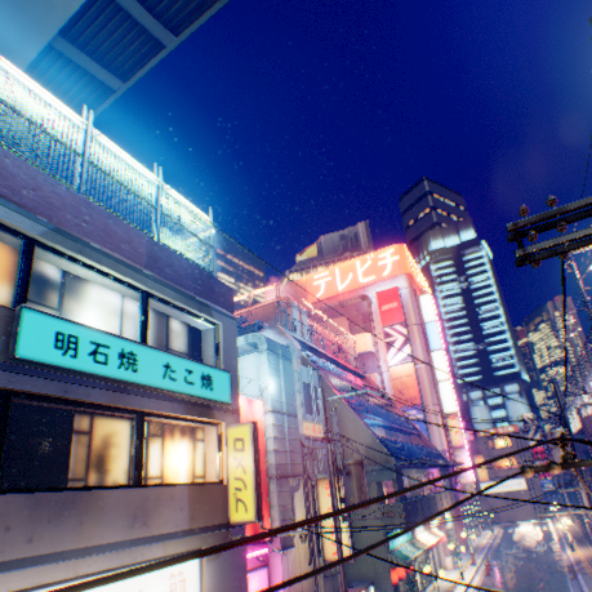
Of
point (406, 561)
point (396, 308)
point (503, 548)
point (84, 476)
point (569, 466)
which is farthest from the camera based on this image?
point (396, 308)

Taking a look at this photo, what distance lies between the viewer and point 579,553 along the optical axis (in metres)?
26.6

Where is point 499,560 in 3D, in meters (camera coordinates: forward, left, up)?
(29.14, -16.00, -20.80)

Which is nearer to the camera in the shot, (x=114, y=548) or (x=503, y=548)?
(x=114, y=548)

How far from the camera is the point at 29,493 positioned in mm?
6650

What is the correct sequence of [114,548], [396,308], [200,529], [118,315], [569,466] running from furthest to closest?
1. [396,308]
2. [118,315]
3. [200,529]
4. [114,548]
5. [569,466]

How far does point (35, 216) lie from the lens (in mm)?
8540

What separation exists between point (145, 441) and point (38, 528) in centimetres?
312

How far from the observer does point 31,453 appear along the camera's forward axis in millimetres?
7528

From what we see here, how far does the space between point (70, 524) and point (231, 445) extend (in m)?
4.58

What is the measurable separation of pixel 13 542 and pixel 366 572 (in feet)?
57.8

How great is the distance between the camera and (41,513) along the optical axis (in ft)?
21.9

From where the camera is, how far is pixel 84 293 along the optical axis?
9.62 metres

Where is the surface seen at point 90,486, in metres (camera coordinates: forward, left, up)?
(7.64, 3.78, -3.59)

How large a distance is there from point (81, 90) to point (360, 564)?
85.9ft

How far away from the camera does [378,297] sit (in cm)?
4678

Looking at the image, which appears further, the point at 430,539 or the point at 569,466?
the point at 430,539

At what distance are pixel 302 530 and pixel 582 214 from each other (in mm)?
8482

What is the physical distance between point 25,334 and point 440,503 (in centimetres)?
2738

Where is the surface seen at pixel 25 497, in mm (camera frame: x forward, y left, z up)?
(6585, 4265, -3231)

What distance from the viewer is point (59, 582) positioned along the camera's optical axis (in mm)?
6632

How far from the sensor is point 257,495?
10180mm

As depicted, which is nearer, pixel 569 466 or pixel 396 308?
pixel 569 466
